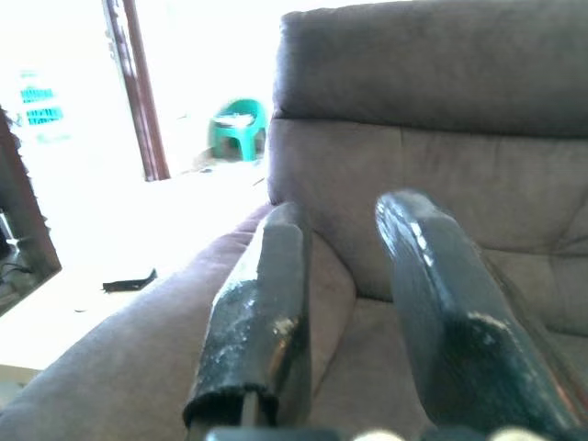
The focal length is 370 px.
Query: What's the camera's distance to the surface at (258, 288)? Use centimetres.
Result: 6.0 centimetres.
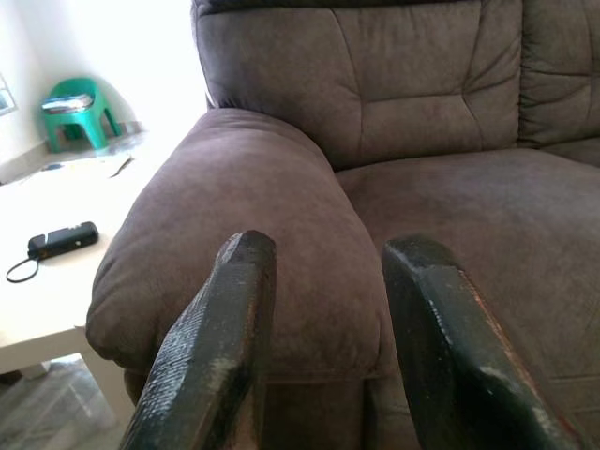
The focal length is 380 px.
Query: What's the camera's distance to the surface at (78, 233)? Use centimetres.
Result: 73.3 centimetres.
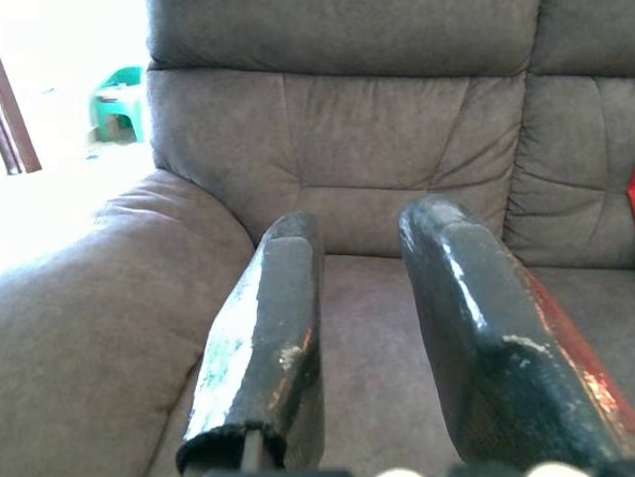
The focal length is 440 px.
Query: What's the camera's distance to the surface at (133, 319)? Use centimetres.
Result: 47.1 centimetres.
